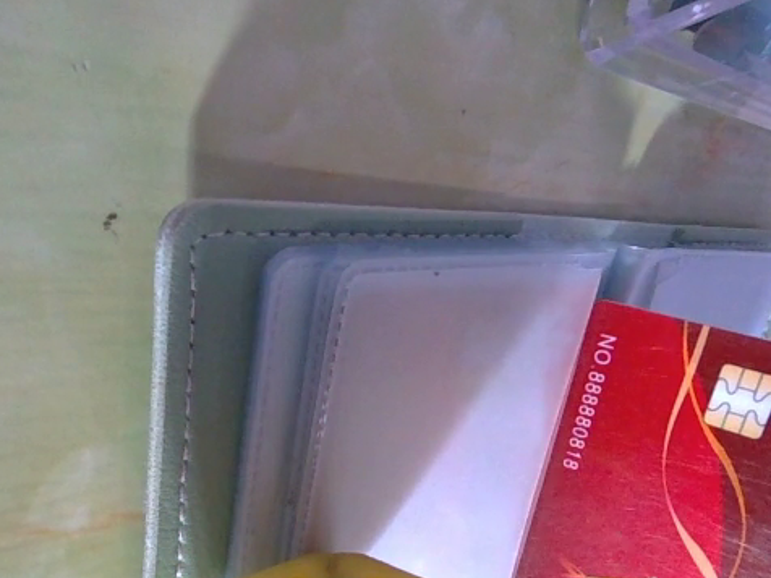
Query: I need to point straight at the card holder near (182, 366). How much left/right, how much up/down? Use millimetres.
Result: 19 mm to the left; 32 mm up
Query: What's the sideways correction so the jaws line up with the red card near (664, 496)? Use millimetres.
Result: 56 mm to the right
Query: What forward distance along the tool axis separates the fingertips from the red card near (664, 496)? Use millimetres.
Result: about 13 mm
